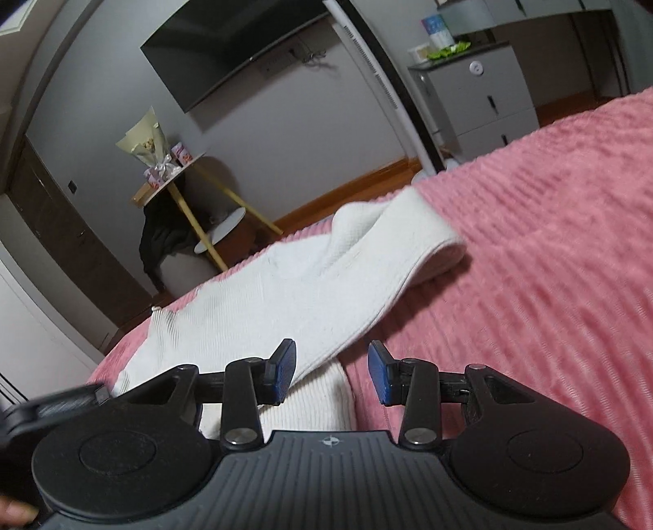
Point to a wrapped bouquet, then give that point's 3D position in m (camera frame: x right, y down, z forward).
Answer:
(147,139), at (-0.964, -0.733, 1.322)

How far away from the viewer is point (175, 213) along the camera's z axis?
1688mm

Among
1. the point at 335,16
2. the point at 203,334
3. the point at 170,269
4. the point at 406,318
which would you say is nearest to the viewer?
the point at 406,318

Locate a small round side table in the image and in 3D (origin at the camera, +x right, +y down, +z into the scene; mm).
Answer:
(179, 197), at (-777, -409, 1451)

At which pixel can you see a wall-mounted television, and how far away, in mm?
(229, 45), 1159 mm

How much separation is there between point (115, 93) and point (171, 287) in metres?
1.370

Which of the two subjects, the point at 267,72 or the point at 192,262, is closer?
the point at 267,72

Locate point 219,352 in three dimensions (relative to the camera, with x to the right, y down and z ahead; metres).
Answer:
(-0.106, 0.076, 0.282)

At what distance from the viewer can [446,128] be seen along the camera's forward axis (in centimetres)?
112.5

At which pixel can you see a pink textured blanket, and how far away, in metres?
[531,253], 0.159 metres

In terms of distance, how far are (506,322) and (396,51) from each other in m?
1.509

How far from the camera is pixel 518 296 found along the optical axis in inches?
5.79

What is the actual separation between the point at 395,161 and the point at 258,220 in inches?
35.59

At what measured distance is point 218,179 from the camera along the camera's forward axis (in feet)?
5.743

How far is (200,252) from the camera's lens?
5.349 ft

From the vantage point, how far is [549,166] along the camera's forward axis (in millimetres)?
207

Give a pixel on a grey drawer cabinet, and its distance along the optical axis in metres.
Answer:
(482, 94), 0.920 metres

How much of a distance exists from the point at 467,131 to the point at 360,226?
1077 millimetres

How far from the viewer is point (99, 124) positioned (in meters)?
1.468

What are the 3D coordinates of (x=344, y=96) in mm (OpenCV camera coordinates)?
(96, -942, 1416)

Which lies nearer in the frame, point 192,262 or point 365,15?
point 365,15

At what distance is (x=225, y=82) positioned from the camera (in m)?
1.386
